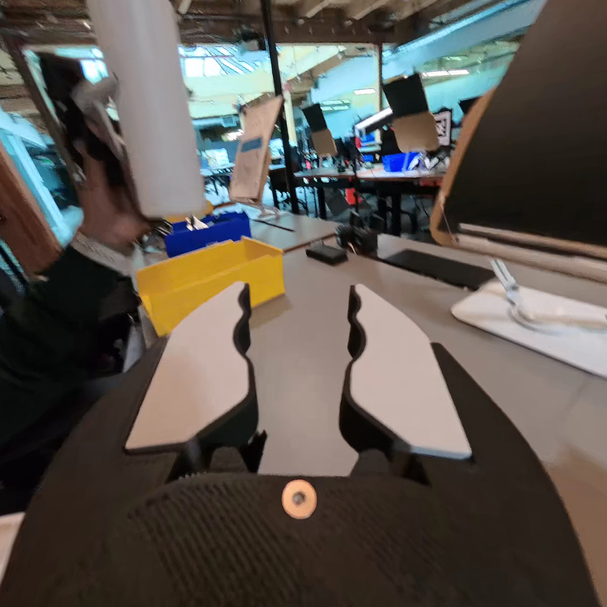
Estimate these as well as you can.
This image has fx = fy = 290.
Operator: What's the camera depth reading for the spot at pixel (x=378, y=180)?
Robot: 7.3ft
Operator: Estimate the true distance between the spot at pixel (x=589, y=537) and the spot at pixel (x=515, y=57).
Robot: 1.8ft
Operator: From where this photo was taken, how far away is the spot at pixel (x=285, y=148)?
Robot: 5.4ft
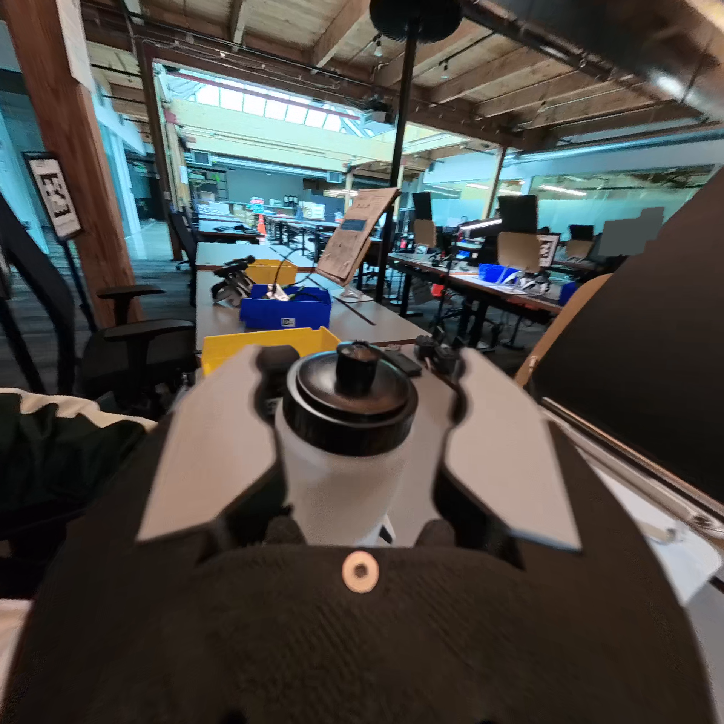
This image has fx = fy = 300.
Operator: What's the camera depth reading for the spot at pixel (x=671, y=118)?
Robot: 15.8ft
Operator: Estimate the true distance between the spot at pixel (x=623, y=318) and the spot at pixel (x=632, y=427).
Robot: 0.5ft
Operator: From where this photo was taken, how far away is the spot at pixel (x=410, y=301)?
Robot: 13.8ft
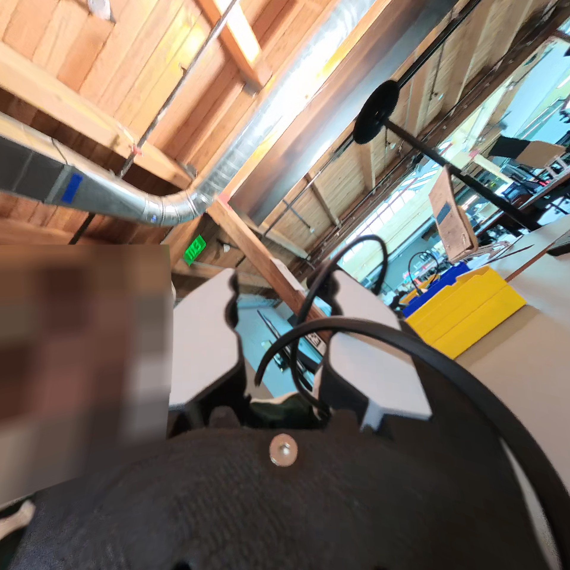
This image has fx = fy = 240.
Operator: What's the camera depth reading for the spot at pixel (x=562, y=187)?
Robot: 6.9ft
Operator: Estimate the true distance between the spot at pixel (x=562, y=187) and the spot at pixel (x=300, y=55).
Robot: 8.2ft
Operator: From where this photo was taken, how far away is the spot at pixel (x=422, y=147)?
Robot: 5.1ft
